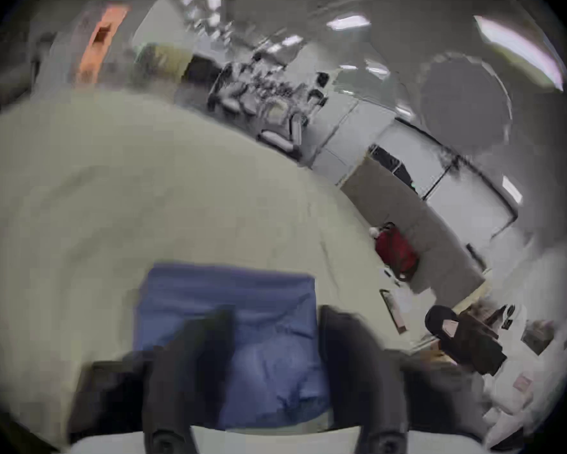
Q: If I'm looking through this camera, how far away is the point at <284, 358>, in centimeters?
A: 13.1 centimetres.
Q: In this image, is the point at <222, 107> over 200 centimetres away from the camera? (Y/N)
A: Y.
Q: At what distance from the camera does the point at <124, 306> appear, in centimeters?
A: 12.1 centimetres.
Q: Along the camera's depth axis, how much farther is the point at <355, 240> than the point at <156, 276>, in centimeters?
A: 57.3 centimetres.
